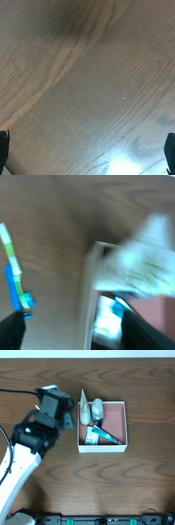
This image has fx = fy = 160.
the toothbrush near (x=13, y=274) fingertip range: 0.248 m
